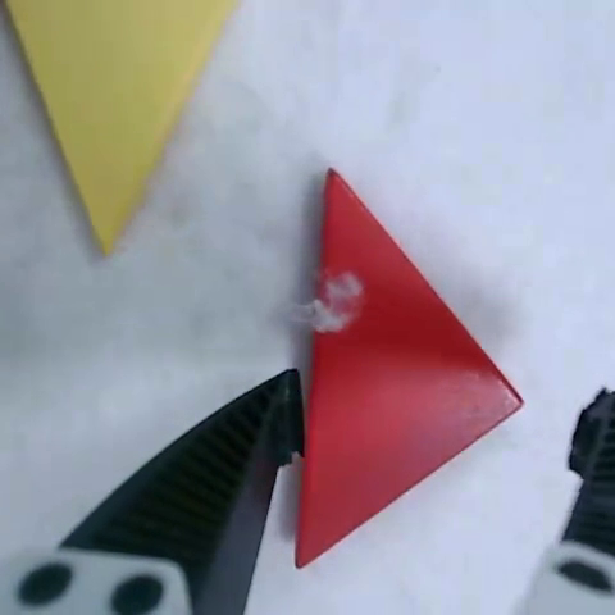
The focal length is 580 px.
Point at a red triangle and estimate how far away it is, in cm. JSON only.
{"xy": [408, 390], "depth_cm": 12.6}
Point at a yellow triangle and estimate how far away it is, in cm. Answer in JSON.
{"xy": [117, 64], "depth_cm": 11.0}
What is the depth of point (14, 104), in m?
0.12
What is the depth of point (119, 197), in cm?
11.7
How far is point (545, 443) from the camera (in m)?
0.15
